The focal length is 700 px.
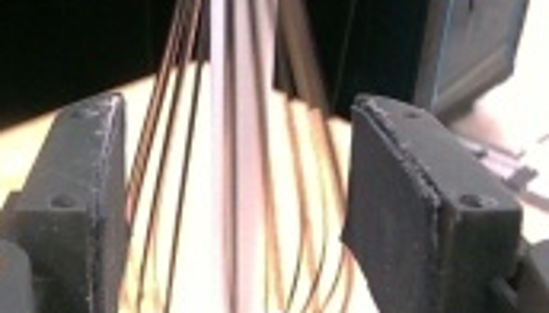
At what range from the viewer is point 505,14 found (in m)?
2.096

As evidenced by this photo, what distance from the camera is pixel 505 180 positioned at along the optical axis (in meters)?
1.813

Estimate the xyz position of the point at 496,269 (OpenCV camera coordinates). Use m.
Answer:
(0.023, 0.012, 0.077)

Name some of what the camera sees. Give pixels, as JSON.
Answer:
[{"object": "whisk wires", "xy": [237, 68]}]

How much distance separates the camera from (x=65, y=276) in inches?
2.82

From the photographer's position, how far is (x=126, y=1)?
1376 mm

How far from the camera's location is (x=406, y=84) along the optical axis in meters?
1.658

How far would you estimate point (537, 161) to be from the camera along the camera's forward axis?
6.265 feet

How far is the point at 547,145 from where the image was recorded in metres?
1.977

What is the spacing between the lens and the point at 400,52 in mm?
1624
